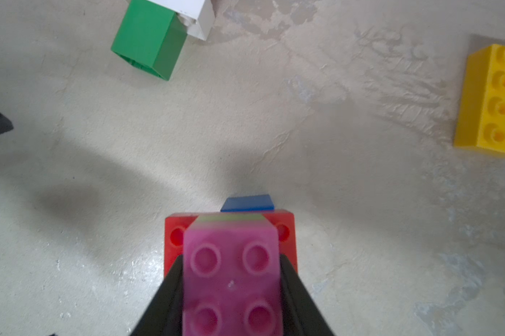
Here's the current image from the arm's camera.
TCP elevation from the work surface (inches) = 3.5
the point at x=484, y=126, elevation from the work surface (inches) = 0.8
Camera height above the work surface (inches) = 7.3
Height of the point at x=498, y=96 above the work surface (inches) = 0.8
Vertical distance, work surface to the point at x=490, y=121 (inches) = 0.8
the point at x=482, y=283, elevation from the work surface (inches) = 0.0
